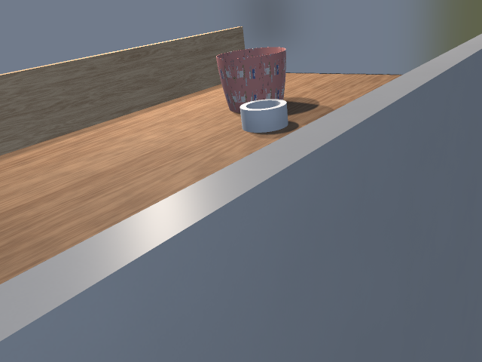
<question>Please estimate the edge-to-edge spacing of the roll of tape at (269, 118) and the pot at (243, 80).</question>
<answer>~71 mm</answer>
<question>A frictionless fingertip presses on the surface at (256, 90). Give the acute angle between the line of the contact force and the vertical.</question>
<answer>~81°</answer>
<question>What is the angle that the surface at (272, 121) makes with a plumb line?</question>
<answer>~0°</answer>
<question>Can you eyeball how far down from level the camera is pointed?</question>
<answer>~22°</answer>
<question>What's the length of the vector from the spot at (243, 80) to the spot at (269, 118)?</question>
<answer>~187 mm</answer>
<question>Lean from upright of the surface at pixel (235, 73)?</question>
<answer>~5°</answer>
